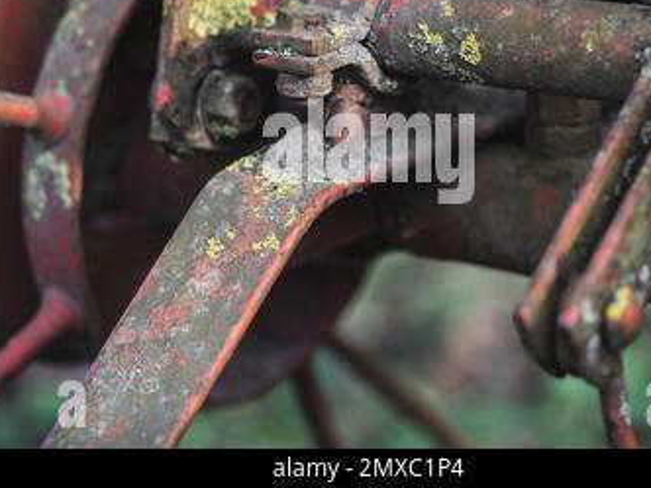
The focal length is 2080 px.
(1) Teleop here, how wide is the bolt seen at (230,106) so I can set the jaws?
Solution: approx. 2.6 centimetres
(2) What is the direct line distance between the metal lever seen at (622,234) and the metal clamp seen at (332,30)?
Solution: approx. 16.5 centimetres
(3) From where this photo was taken, how far away is the bolt seen at (230,106)?
Solution: approx. 86.7 centimetres
